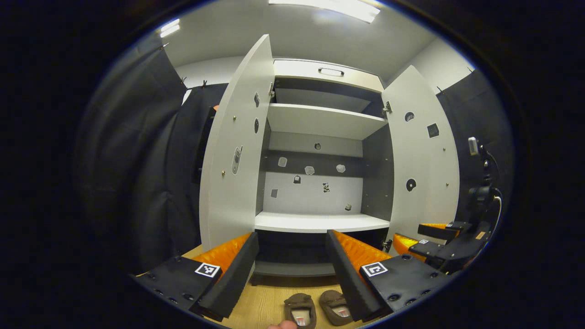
how far between pixel 277,114 and pixel 355,215
Use centimetres. A rough figure will do. Write numbers in words.
Sixty-five centimetres
How far is pixel 304,211 from me, looking through this camera in centimetres? A rough figure will do. Write numbers in words.
Seventy-one centimetres
What distance is pixel 355,195 from the camera at in centimetres? A rough figure will do. Write numbers in words.
Seventy-two centimetres
Estimate the distance that separates pixel 210,159 and pixel 316,252. Use centimetres. A rough figure will do. Write numbers in words.
Sixty-one centimetres
What distance separates pixel 234,243 from the camera in centimetres? A rough figure will do. Write numbers in words.
Twelve centimetres
